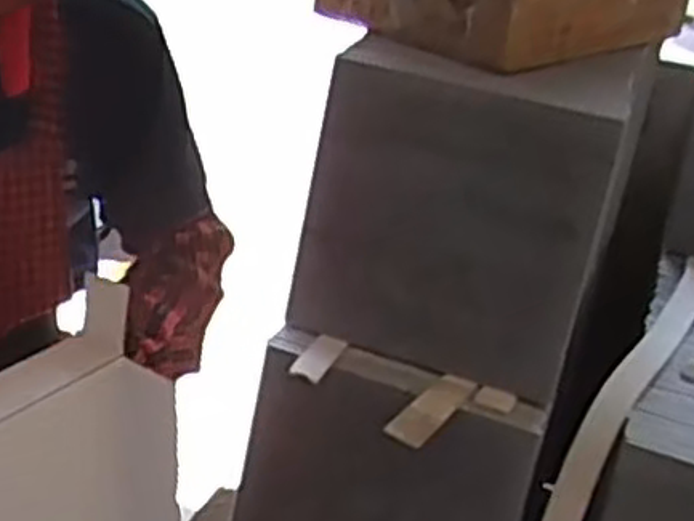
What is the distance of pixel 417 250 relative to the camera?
1.150m

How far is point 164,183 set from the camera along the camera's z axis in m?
0.963

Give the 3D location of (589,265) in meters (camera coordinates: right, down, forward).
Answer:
(0.253, 0.004, 1.107)

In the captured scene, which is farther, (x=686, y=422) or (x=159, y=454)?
(x=686, y=422)

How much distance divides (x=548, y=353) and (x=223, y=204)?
2.513 ft

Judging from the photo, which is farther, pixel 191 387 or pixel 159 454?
pixel 191 387

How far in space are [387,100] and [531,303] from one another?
0.892 ft

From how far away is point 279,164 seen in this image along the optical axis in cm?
172.0

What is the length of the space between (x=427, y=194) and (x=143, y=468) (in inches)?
18.08

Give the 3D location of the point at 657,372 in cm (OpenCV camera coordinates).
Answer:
(34.8, 12.5, 119.7)

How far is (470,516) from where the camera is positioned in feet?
3.700

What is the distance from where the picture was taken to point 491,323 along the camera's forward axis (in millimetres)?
1157

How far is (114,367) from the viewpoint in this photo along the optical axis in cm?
81.2

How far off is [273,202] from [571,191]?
0.729 m

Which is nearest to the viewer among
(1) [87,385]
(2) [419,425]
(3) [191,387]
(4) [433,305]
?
(1) [87,385]

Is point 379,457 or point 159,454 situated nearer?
point 159,454

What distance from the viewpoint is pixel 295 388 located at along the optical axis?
112.1 centimetres

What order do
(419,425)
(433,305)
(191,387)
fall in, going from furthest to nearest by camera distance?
(191,387) > (433,305) > (419,425)

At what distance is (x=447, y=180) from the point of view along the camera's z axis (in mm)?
1132

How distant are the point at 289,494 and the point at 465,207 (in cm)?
37.0

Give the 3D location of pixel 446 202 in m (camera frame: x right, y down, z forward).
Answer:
(0.108, -0.063, 1.139)

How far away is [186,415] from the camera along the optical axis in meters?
1.762

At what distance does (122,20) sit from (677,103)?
1.045 metres
